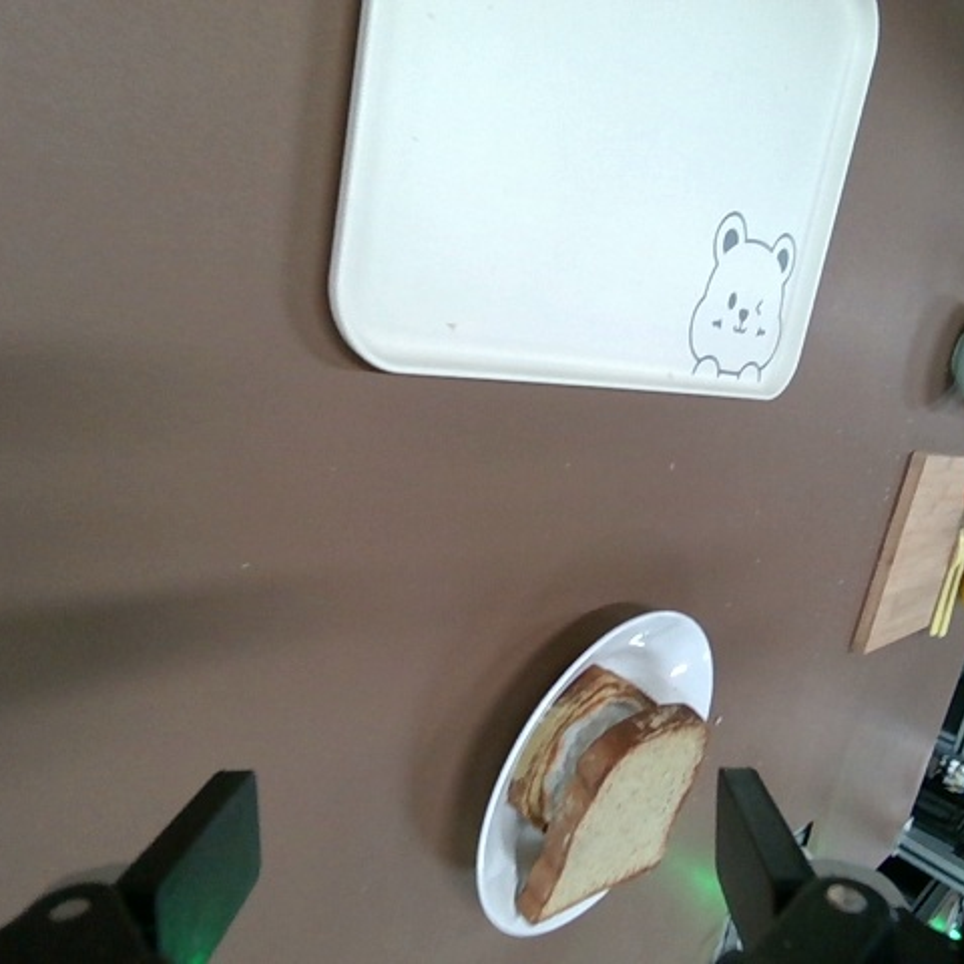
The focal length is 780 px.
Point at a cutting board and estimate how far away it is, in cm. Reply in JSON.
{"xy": [930, 511], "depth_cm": 90.7}
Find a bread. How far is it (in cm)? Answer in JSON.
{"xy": [627, 788], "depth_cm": 45.0}
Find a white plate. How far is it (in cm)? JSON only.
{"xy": [659, 651], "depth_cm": 52.0}
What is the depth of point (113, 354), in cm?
24.7
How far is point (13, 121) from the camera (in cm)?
21.2
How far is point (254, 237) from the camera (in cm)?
26.9
